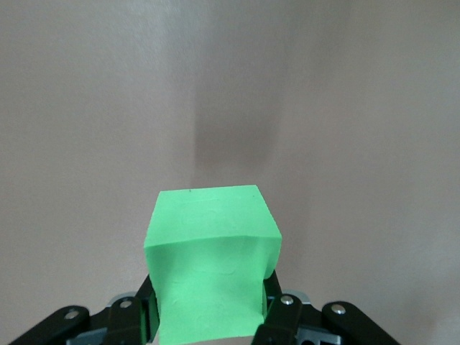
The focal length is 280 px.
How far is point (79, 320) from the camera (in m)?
0.101
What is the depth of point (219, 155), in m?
0.255
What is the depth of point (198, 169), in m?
0.257
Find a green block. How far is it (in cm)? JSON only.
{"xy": [213, 244], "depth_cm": 12.2}
